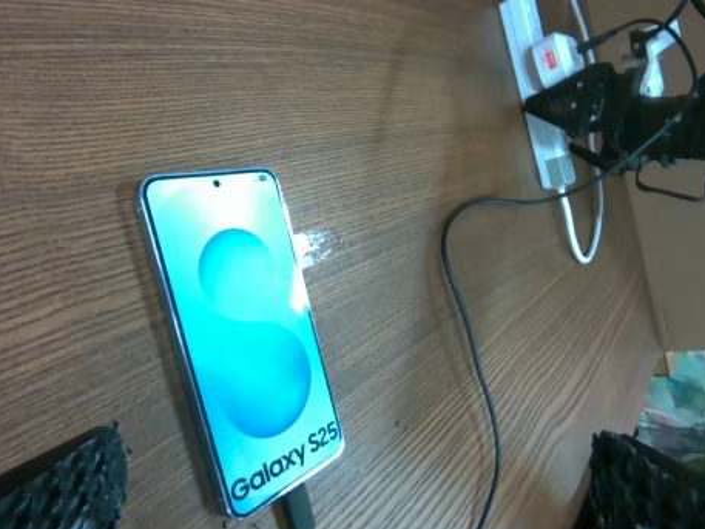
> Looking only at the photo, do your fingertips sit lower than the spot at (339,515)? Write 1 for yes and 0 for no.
0
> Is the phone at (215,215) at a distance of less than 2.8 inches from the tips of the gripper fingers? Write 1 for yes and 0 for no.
0
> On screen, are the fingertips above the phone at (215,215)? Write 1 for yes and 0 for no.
0
